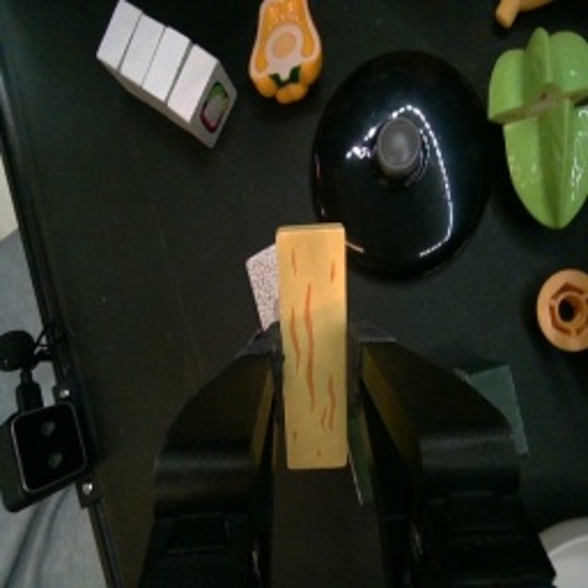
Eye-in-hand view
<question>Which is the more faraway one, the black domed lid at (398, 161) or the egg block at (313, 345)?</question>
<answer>black domed lid</answer>
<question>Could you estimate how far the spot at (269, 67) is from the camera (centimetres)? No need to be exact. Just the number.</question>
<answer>25</answer>
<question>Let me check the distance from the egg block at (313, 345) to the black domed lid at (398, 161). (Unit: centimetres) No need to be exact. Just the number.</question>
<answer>13</answer>
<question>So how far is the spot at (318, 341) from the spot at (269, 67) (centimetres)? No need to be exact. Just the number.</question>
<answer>18</answer>
